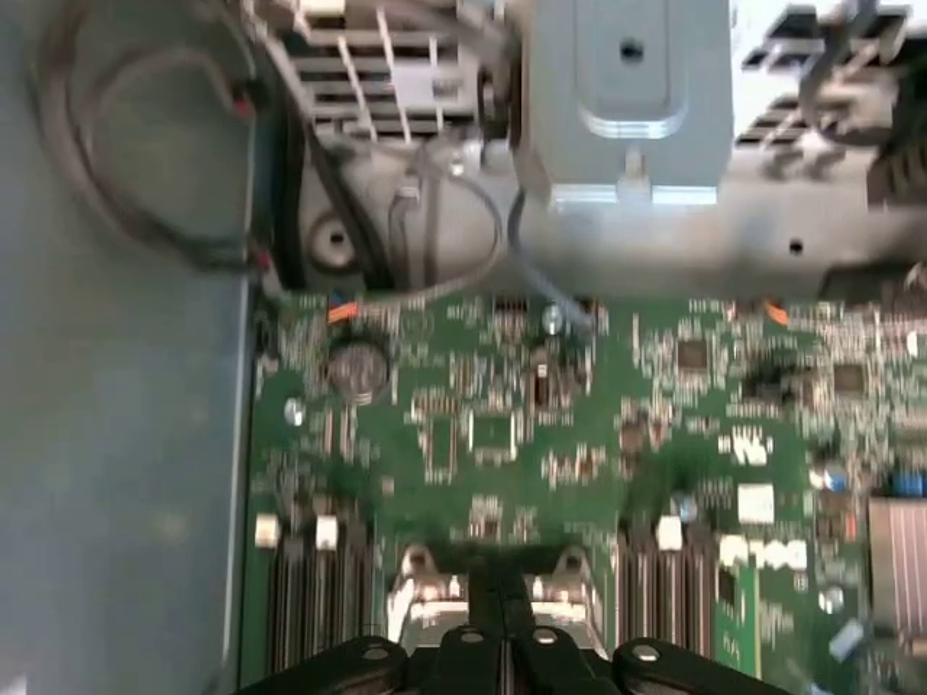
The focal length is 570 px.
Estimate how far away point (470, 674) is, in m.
0.093
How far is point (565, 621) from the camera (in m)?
0.194
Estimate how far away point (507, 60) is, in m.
0.146
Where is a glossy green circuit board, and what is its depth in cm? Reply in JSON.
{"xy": [468, 420], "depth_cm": 21.0}
